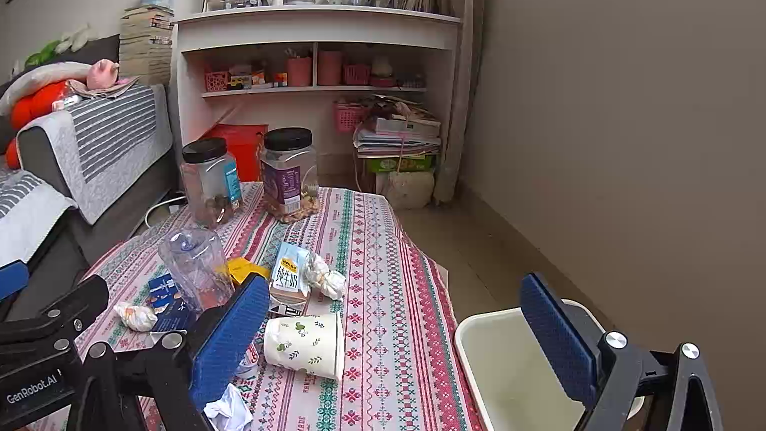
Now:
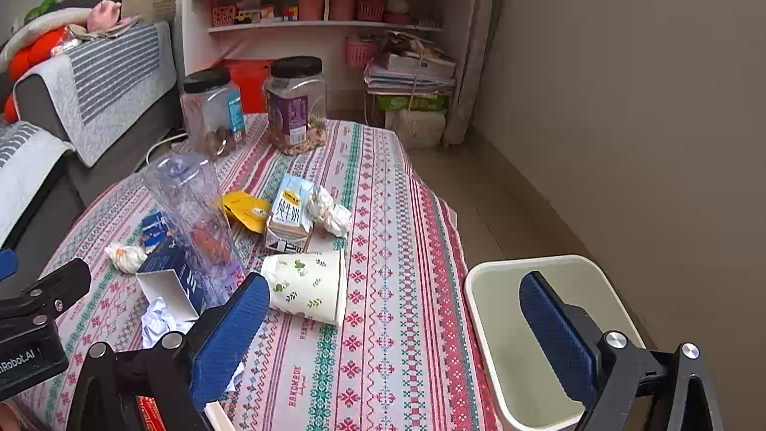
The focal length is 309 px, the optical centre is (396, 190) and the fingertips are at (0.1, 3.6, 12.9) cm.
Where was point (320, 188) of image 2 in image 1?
[315, 255]
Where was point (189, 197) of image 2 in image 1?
[199, 268]
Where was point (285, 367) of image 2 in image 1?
[290, 418]
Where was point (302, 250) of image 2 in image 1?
[301, 313]
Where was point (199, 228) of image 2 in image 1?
[205, 292]
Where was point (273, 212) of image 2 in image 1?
[273, 279]
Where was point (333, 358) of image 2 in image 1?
[334, 408]
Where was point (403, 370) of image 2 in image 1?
[400, 416]
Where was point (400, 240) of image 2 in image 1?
[392, 300]
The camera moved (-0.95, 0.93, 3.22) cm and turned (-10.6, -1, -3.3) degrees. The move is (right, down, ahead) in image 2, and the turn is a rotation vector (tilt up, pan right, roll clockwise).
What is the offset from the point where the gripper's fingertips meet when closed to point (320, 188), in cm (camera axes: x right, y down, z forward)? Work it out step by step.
Same point in image 1: (315, 255)
Lens distortion: small
Without the rotation = (315, 255) rotated by (10.6, 1, 3.3) degrees = (320, 192)
Disparity in y = 192 − 188 = 4 px, too small to triangulate
Estimated depth ≈ 36.9 cm
Right of the camera ≈ -9.3 cm
Down from the camera ≈ -0.3 cm
From the fingertips = (right, down, depth) − fingertips = (-9.3, -0.3, 36.9) − (0.1, 3.6, 12.9) = (-9.4, -3.9, 24.0) cm
Between the fingers? no
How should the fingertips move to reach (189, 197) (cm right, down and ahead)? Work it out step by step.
Same point in image 1: (199, 268)
Lens distortion: too large to triangulate
Estimated depth ≈ 17.4 cm
Right of the camera ≈ -14.0 cm
Down from the camera ≈ 0.4 cm
From the fingertips = (right, down, depth) − fingertips = (-14.0, 0.4, 17.4) − (0.1, 3.6, 12.9) = (-14.1, -3.2, 4.5) cm
Between the fingers? no
